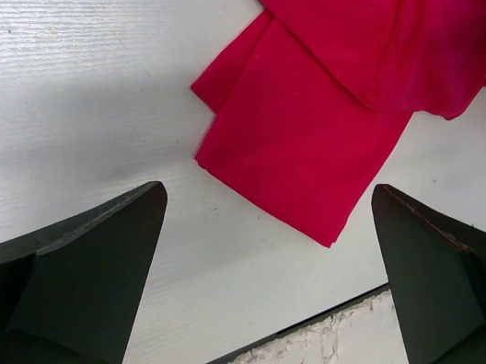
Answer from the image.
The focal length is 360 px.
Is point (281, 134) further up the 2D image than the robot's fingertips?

Yes.

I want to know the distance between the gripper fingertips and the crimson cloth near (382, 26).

Looks like 16.5 cm.

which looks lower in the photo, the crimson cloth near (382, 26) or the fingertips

In the photo, the fingertips appear lower than the crimson cloth near (382, 26).

